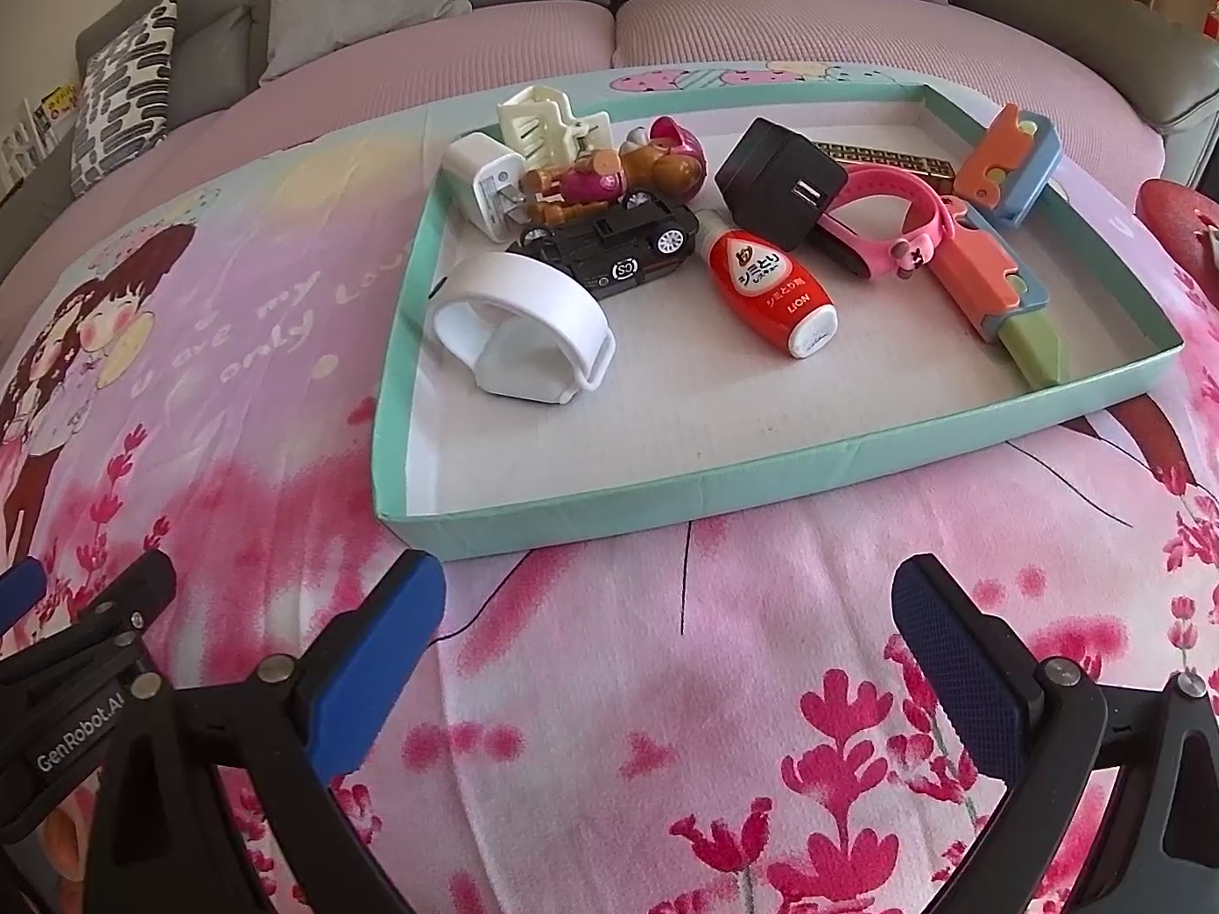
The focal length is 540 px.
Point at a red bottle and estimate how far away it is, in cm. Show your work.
Pixel: (764, 283)
Opposite edges: (733, 310), (784, 252)
Apparent span = √((784 − 733)² + (310 − 252)²) = 77 px
Actual span ≈ 2.8 cm
Distance from the camera = focal length × actual span / apparent span = 540 × 2.8 / 77 = 19.6 cm
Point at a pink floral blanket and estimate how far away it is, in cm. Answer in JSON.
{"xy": [680, 721], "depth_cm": 11.6}
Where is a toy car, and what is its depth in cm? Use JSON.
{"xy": [642, 239], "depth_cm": 19.4}
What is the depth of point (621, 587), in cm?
14.1
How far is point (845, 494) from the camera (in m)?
0.152
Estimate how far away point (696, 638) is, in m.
0.131
